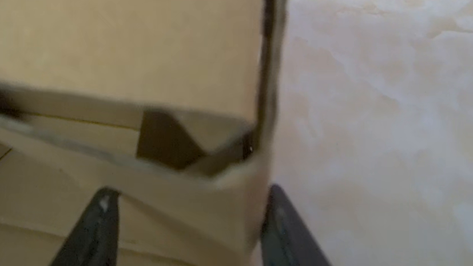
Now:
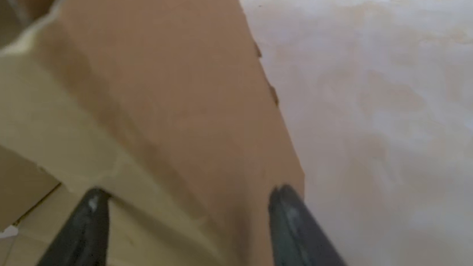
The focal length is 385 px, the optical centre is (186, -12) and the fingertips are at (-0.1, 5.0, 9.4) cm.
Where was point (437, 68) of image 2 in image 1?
[352, 35]
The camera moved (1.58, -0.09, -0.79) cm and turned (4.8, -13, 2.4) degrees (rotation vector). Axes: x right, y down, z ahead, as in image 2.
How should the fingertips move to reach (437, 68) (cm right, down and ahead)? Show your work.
Same point in image 1: (352, 35)
Lens distortion: small
With the camera's turn undone = (352, 35) rotated by (-4.8, 13, -2.4) degrees = (476, 67)
Disparity in x = 476 - 437 = 39 px
Pixels from centre = 476 - 186 = 290 px
Depth = (focal length · move right - pixels from centre · move ahead) / disparity = (385 · 1.58 - 290 · (-0.79)) / 39 = (608.3 - (-229.1)) / 39 = 837.4 / 39 = 21.5 cm
Right of the camera ≈ 14.1 cm
Down from the camera ≈ 4.2 cm
Offset = (right, down, depth) - fingertips = (14.1, 4.2, 21.5) - (-0.1, 5.0, 9.4) = (14.2, -0.8, 12.1) cm
Between the fingers? no
